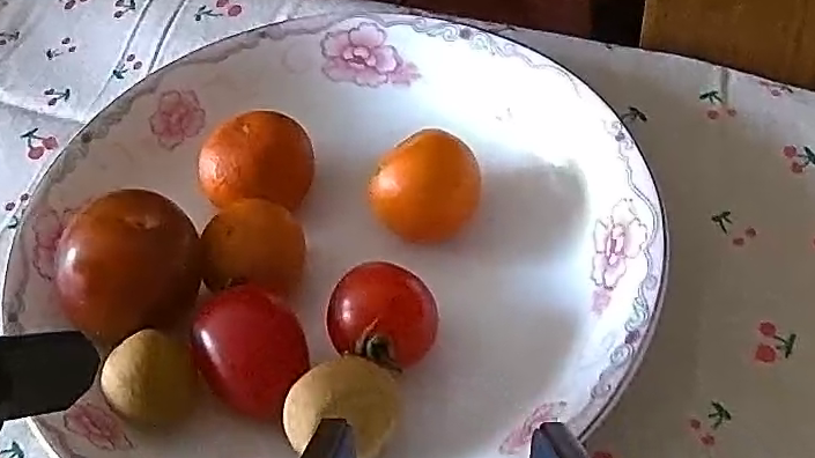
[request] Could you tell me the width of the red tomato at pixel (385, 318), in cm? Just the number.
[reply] 2.8
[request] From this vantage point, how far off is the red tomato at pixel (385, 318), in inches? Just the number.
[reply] 8.4
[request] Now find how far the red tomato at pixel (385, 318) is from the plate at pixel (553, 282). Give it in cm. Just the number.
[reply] 5.2
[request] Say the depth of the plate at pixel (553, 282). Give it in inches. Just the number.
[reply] 9.4
